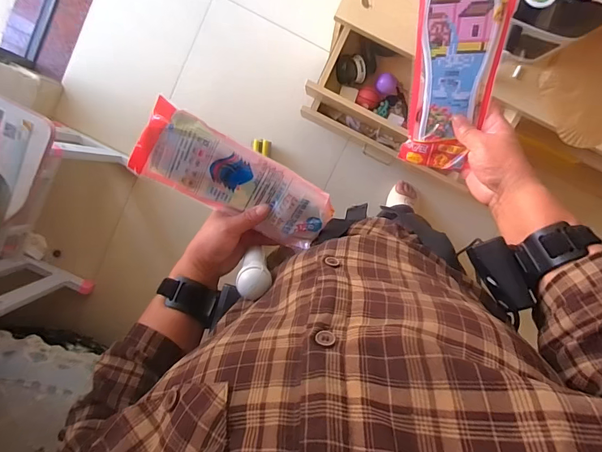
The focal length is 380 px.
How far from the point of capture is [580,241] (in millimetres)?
329

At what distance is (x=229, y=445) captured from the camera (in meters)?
0.206

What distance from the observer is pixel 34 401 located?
1.025m

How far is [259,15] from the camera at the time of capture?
4.361 feet

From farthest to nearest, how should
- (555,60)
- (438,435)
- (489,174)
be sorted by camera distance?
(555,60), (489,174), (438,435)

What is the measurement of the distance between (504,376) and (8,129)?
0.842 metres

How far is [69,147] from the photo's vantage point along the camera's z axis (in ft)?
3.563

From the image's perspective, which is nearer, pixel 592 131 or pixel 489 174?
pixel 489 174

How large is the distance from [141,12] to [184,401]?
1.753 m

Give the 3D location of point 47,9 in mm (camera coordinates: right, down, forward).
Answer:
(-901, -767, 1335)

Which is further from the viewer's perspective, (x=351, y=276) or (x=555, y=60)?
(x=555, y=60)

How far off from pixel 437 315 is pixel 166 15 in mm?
1888

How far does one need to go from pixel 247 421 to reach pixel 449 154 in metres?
0.365

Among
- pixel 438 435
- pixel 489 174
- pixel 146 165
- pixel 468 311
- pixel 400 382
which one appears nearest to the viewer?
pixel 438 435

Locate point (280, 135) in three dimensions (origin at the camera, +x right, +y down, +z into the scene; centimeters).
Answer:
(-8.0, -36.1, 149.5)

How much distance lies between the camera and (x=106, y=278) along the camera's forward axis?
1.463 meters

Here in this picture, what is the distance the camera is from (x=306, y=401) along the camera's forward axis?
205mm

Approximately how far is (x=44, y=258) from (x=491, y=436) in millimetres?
1623

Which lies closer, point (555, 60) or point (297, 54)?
point (555, 60)

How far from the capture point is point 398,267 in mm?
323

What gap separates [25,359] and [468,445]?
1.289m

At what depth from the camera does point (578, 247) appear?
326mm

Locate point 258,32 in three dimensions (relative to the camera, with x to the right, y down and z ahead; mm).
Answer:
(-154, -697, 1356)
